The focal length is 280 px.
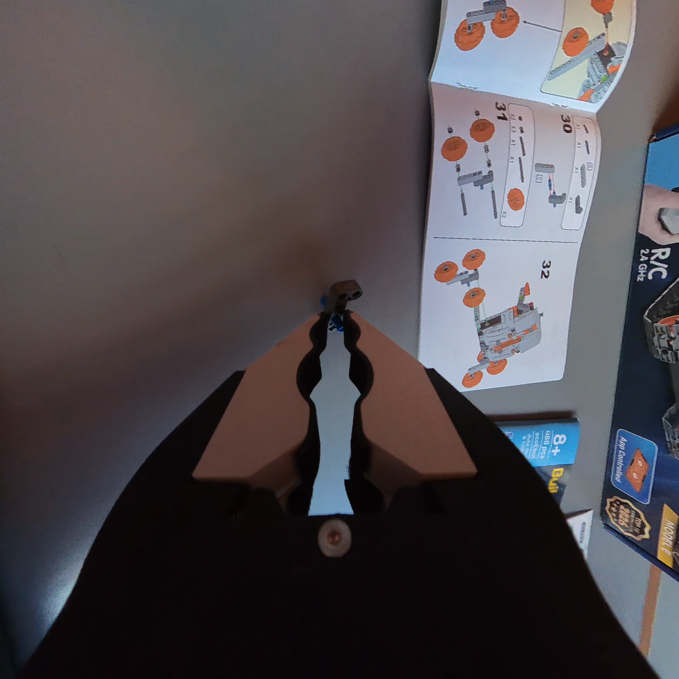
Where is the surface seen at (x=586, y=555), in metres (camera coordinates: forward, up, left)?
(0.262, -0.199, -0.227)

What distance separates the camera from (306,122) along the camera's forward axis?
14.7 centimetres

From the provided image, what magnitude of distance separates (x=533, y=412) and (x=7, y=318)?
0.320 m

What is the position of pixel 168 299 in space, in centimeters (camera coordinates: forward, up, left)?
(14.4, 2.0, 8.6)

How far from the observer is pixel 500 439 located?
2.84 inches

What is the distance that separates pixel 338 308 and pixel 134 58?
5.59 inches

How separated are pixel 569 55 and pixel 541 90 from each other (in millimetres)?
18

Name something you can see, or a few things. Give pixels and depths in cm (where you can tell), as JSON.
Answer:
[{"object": "small blue pin", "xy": [336, 324]}, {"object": "grey table", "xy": [183, 183], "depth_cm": 13.8}]

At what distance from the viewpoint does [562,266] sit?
0.202m

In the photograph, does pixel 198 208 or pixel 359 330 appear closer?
pixel 359 330

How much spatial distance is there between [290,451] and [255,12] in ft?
0.636

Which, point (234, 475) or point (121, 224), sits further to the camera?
point (121, 224)

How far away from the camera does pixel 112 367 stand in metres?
0.142

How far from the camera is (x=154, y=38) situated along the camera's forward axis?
12.6 cm

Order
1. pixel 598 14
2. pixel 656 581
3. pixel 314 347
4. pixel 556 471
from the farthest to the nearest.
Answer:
pixel 656 581 → pixel 556 471 → pixel 598 14 → pixel 314 347

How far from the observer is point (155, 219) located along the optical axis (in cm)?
13.7

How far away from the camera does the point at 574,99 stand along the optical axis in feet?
0.589

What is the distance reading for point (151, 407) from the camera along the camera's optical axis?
0.150 metres
